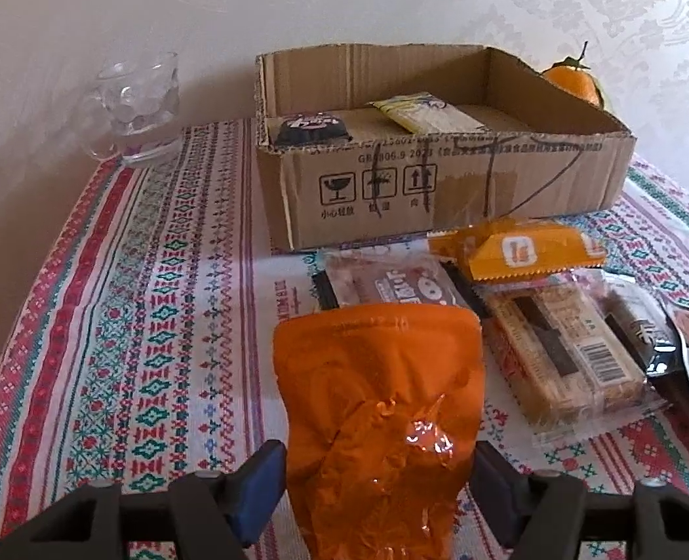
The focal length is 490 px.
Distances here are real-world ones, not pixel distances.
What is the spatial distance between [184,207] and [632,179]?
1.285ft

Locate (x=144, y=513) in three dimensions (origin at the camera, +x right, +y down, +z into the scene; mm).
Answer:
(-39, 43, 80)

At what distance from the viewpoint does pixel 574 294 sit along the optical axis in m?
0.232

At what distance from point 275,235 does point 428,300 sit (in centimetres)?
11.2

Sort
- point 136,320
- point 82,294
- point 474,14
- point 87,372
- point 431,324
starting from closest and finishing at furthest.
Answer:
point 431,324, point 87,372, point 136,320, point 82,294, point 474,14

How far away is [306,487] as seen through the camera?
0.125m

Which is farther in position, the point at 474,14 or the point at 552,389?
the point at 474,14

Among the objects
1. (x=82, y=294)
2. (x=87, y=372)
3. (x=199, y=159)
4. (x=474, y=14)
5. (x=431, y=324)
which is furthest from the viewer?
(x=474, y=14)

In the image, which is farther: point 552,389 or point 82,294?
point 82,294

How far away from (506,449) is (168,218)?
276 millimetres

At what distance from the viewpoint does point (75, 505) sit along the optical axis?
0.075 metres

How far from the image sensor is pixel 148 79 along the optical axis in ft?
1.294

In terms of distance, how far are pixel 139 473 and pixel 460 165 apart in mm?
232

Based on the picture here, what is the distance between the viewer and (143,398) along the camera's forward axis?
0.211 m

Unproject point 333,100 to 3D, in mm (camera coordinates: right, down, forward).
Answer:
(-13, -184, 477)

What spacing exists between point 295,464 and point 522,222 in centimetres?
18.3

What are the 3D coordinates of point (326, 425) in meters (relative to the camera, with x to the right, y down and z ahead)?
(-0.005, 0.040, 0.131)

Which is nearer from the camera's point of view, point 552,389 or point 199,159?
point 552,389

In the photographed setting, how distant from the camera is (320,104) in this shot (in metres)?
0.476

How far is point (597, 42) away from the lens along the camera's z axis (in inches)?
19.58

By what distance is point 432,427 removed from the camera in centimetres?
12.4

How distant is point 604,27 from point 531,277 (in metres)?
0.472

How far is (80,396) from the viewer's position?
0.212 m
